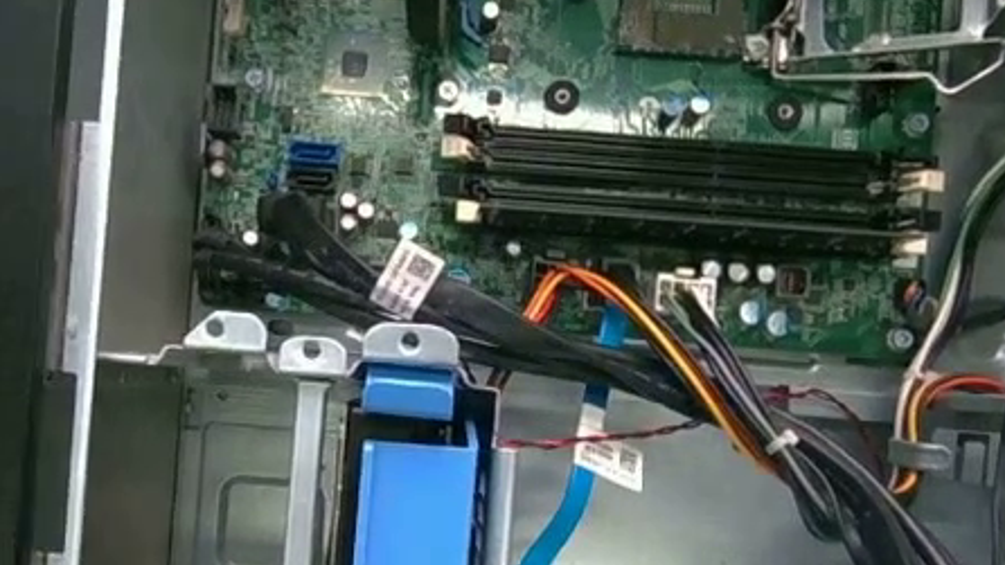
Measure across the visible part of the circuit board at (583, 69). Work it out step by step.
Real size ≈ 24.1 cm
Edge pixels: (219, 35), (935, 102)
Size in pixels = sqrt((935 - 219)^2 + (102 - 35)^2) = 719 px
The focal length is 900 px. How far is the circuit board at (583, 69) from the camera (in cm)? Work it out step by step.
Depth = focal length * real size / size in pixels = 900 * 24.1 / 719 = 30.2 cm
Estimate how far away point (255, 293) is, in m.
0.302
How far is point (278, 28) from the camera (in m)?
0.307
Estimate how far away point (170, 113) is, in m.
0.257
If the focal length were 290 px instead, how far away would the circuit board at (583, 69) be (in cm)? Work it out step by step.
Depth = focal length * real size / size in pixels = 290 * 24.1 / 719 = 9.7 cm
